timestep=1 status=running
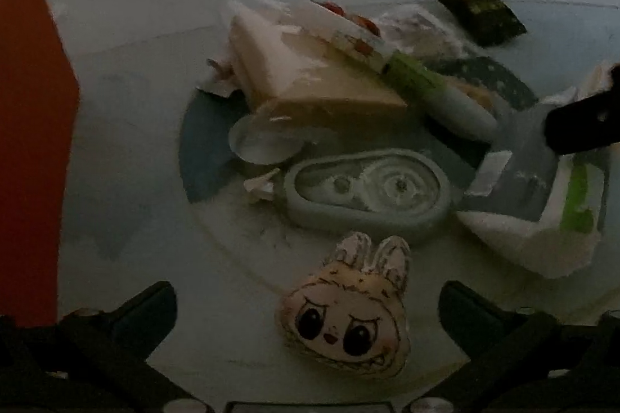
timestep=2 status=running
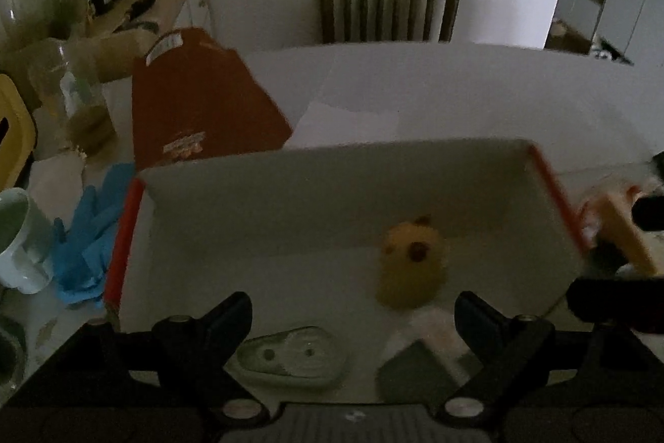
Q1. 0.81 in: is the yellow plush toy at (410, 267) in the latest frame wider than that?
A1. yes

